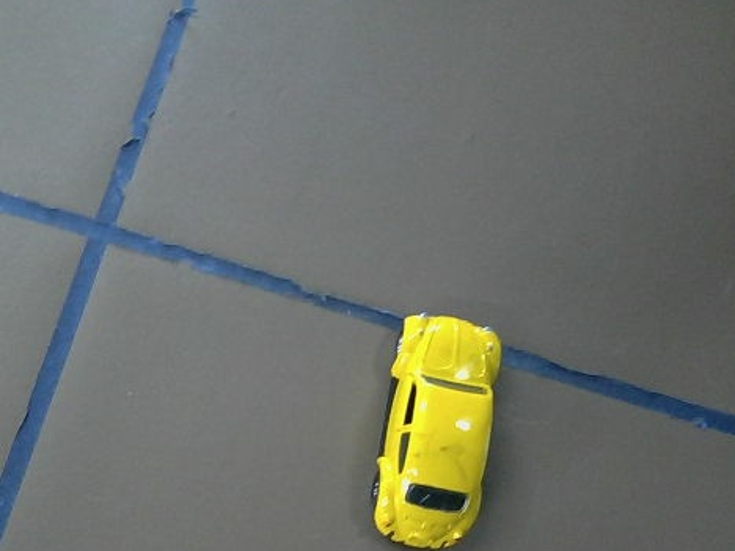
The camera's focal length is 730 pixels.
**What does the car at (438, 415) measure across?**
4.8 cm

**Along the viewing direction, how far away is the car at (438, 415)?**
31.2 cm

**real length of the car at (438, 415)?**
10.6 cm

